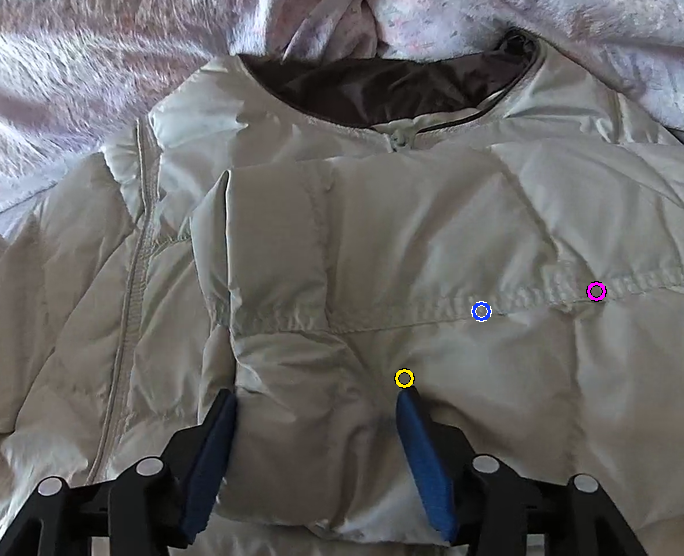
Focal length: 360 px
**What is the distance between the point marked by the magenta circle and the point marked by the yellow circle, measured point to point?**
3.6 in.

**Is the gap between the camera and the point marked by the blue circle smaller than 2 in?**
No.

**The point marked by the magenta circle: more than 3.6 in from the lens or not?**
Yes.

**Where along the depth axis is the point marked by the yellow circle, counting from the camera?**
4.8 in.

